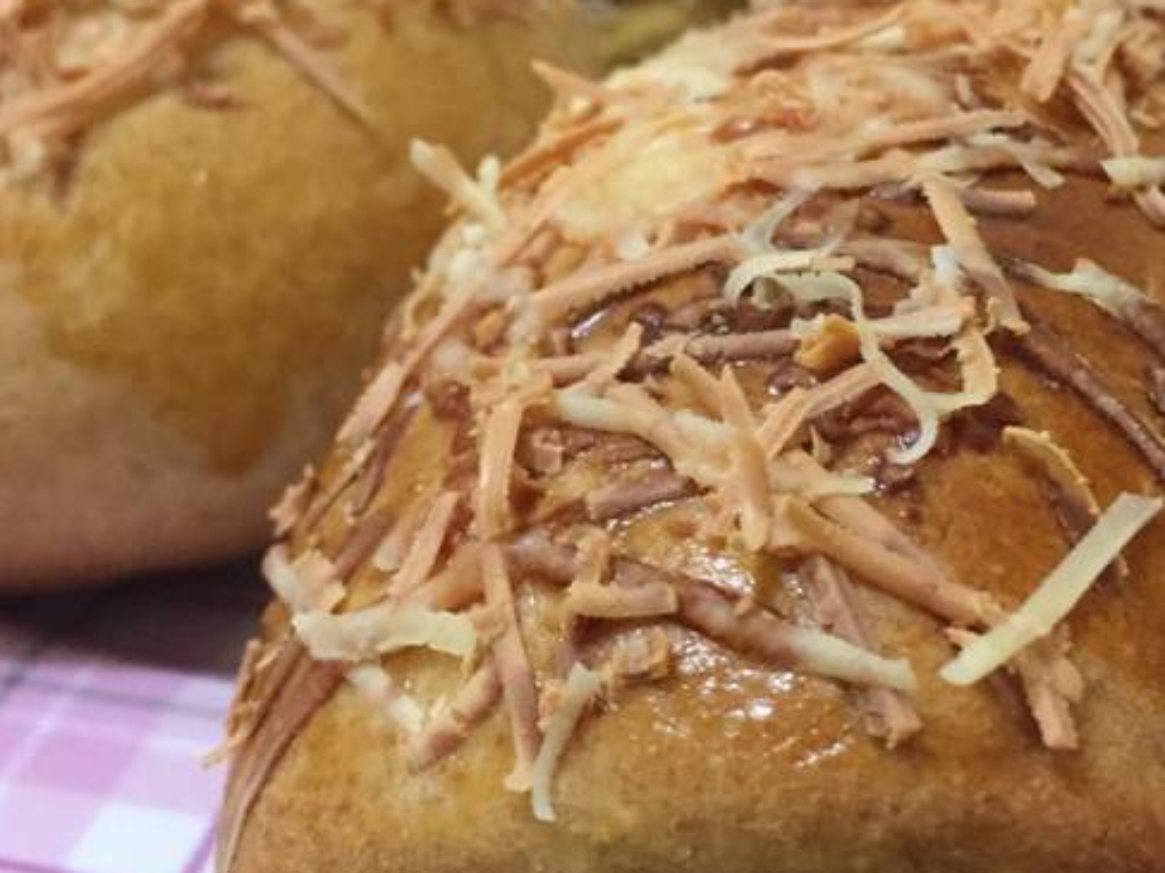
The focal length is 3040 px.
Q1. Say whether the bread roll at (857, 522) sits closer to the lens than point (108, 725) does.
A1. Yes

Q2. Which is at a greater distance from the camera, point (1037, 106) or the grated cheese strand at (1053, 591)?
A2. The farther one is point (1037, 106).

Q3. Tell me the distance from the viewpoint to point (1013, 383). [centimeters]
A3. Around 18.4 cm.

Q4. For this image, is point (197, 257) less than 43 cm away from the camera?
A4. Yes

